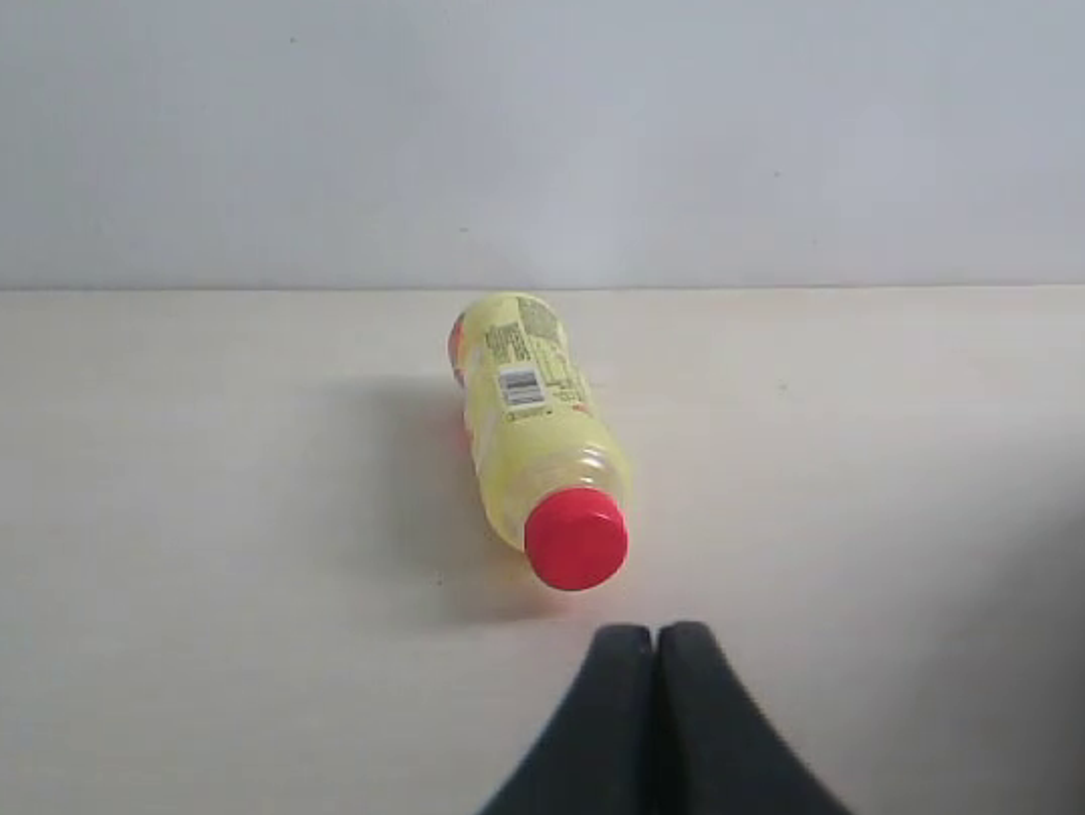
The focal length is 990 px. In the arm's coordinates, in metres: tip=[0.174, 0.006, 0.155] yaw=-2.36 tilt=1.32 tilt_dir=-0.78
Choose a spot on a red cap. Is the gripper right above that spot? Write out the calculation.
Red cap: pixel (575, 531)
Going straight down, the gripper lands: below the image
Error right in the image ≈ -0.025 m
Error up in the image ≈ 0.202 m
Image right, in the arm's axes = (cos(yaw), sin(yaw)) = (cos(-2.36), sin(-2.36)) = (-0.710, -0.704)
Image up, in the arm's axes = (-sin(yaw), cos(yaw)) = (0.704, -0.710)
Move = error right * image right + error up * image up = -0.025 * (-0.710, -0.704) + 0.202 * (0.704, -0.710) = (0.160, -0.126) m
New position = tip + move = (0.174, 0.006) + (0.160, -0.126) = (0.334, -0.120) m
Distance to move = sqrt(0.160^2 + (-0.126)^2) = 0.204 m
Lined up (within 0.02 m)? 0.204 >= 0.02, so no
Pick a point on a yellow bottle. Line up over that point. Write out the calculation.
Yellow bottle: pixel (553, 475)
Going straight down, the gripper lands: below the image
Error right in the image ≈ -0.034 m
Error up in the image ≈ 0.225 m
Image right, in the arm's axes = (cos(yaw), sin(yaw)) = (cos(-2.36), sin(-2.36)) = (-0.710, -0.704)
Image up, in the arm's axes = (-sin(yaw), cos(yaw)) = (0.704, -0.710)
Move = error right * image right + error up * image up = -0.034 * (-0.710, -0.704) + 0.225 * (0.704, -0.710) = (0.183, -0.136) m
New position = tip + move = (0.174, 0.006) + (0.183, -0.136) = (0.357, -0.130) m
Distance to move = sqrt(0.183^2 + (-0.136)^2) = 0.228 m
Lined up before moving (within 0.02 m)? 0.228 >= 0.02, so no
